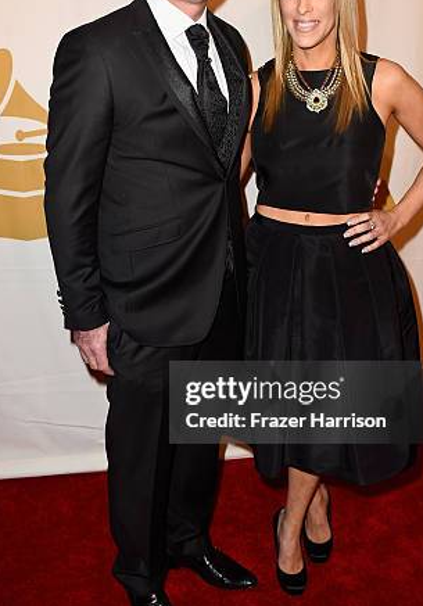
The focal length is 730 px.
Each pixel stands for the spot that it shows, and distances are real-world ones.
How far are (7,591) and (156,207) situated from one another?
1.37 metres

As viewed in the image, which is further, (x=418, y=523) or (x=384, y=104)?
(x=418, y=523)

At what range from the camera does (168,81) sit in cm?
173

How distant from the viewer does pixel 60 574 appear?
2.46 m

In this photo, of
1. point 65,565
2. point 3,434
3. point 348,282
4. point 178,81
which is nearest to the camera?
point 178,81

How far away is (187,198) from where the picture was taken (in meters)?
1.84

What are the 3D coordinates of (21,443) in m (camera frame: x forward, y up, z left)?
(3.02, -0.57, 0.77)

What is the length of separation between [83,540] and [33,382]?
652mm

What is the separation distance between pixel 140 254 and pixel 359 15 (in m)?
1.36

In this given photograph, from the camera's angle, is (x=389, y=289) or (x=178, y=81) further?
(x=389, y=289)

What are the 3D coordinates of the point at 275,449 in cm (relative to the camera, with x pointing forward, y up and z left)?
(218, -43, -19)

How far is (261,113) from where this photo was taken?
2.09 meters

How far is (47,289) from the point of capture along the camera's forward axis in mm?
2776

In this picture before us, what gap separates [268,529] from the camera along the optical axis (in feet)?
8.78

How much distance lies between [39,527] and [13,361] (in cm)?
63

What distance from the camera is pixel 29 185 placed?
2624 mm

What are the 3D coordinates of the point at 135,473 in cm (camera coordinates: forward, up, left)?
(213, -49, 22)

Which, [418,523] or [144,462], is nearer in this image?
[144,462]

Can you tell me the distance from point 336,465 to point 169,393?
21.0 inches

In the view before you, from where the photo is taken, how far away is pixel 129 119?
1.73 metres

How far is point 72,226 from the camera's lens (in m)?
1.79

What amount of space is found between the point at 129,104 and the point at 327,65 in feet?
2.11

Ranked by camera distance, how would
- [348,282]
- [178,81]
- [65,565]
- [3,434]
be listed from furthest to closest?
[3,434] > [65,565] > [348,282] > [178,81]
